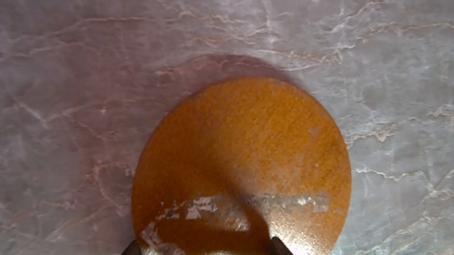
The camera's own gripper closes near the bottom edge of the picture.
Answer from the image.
How far from the tips of my gripper is the glossy brown round coaster located at (243, 174) (centimetres)?
Answer:
4 centimeters
